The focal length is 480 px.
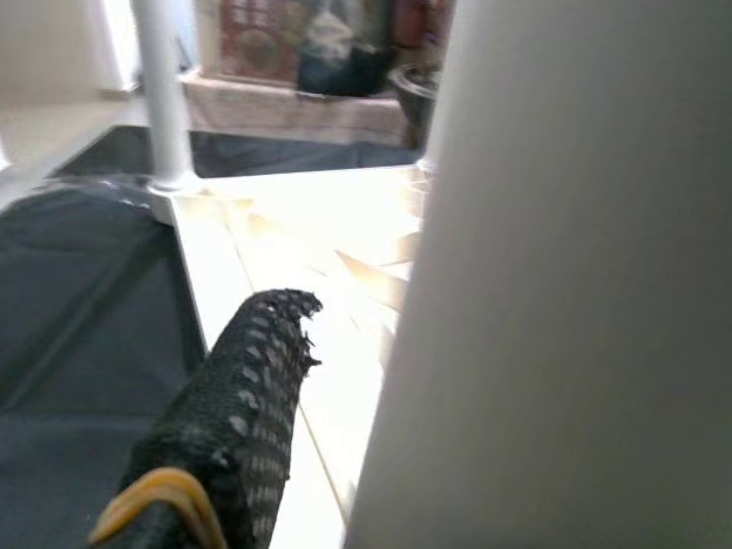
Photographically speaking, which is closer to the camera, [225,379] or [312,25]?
[225,379]

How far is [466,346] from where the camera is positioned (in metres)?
0.064

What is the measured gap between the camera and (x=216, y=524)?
0.195 ft

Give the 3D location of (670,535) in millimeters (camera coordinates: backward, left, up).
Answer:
(-62, -40, -34)

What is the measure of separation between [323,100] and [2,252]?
0.716m

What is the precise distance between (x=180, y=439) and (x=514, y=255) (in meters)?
0.049

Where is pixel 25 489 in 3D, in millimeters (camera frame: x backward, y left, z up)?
(-242, 173, -109)

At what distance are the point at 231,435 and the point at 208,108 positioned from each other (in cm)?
105.8

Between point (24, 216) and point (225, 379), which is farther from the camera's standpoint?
point (24, 216)

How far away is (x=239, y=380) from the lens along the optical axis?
0.068 meters

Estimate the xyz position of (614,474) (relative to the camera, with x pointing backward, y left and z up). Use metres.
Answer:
(-0.061, -0.032, -0.026)

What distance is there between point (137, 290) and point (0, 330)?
0.092 meters

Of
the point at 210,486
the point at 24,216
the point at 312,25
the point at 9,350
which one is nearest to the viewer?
the point at 210,486

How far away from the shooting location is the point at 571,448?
0.060 metres

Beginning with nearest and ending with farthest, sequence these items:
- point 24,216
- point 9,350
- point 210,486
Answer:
point 210,486
point 9,350
point 24,216

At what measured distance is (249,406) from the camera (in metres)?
0.065

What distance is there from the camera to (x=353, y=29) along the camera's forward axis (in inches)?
37.72

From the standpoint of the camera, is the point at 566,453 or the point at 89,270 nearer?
the point at 566,453

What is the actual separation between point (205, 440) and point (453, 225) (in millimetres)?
42

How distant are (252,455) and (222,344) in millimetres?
26

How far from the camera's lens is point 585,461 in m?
0.060

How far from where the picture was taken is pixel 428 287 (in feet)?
0.214

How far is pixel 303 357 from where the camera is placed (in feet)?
0.326
